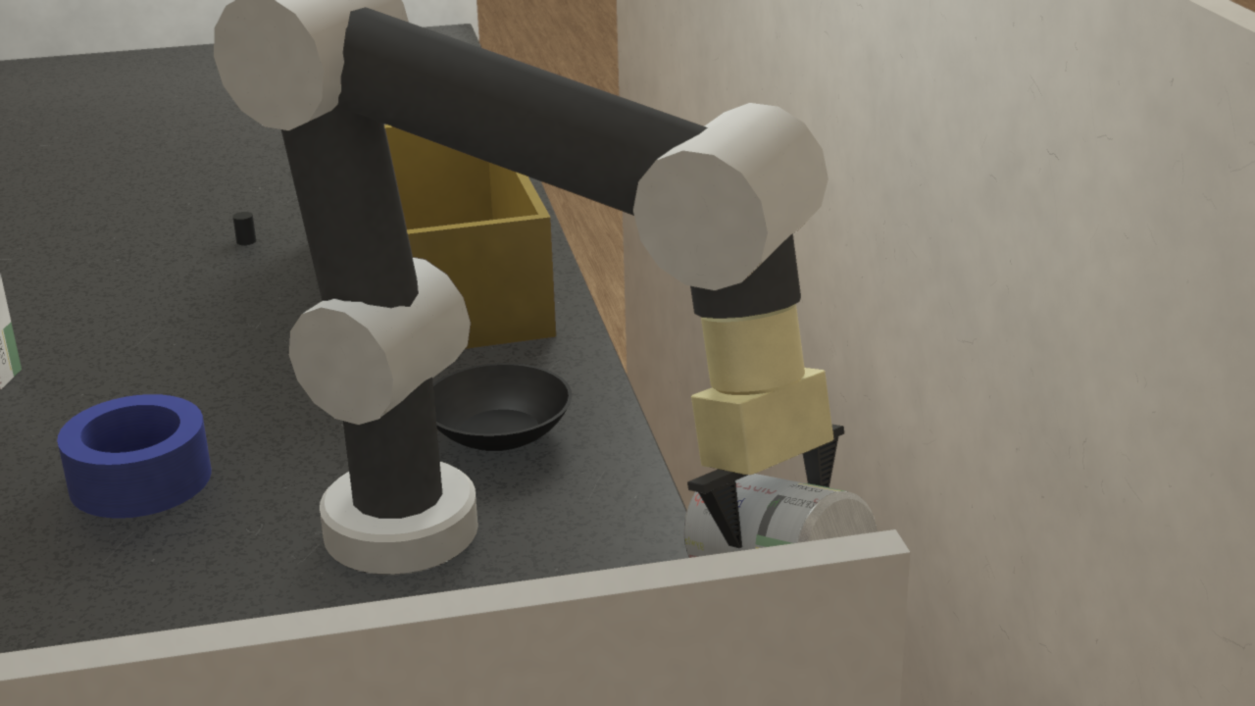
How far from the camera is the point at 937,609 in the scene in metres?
1.382

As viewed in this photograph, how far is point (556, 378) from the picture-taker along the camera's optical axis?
4.437 ft

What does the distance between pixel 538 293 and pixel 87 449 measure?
0.428 meters

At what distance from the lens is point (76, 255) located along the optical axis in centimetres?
169.4

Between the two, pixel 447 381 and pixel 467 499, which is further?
pixel 447 381

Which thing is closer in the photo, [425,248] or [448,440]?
[448,440]

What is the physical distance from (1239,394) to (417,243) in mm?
764

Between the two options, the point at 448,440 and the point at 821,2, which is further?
the point at 821,2

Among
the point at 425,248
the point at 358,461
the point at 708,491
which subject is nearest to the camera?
the point at 708,491

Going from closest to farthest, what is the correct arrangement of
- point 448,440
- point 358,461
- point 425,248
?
1. point 358,461
2. point 448,440
3. point 425,248

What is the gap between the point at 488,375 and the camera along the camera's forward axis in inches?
54.11

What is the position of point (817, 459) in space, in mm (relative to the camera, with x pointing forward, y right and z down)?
(1044, 123, 69)

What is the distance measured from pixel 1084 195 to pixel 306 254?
90.9 centimetres

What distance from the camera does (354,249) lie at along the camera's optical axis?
106.9 centimetres

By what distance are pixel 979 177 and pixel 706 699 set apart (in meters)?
0.553

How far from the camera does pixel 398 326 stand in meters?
1.088

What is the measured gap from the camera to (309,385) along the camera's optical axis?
1.117m

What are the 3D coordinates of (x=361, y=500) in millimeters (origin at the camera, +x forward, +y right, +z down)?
(1162, -192, 107)

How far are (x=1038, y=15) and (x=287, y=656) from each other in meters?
0.652

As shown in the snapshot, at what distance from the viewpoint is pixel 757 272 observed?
96.4 centimetres

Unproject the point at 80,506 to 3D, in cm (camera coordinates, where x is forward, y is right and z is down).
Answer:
(124.4, -42.3, 11.9)

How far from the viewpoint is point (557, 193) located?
4073 mm

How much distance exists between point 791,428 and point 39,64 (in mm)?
1692
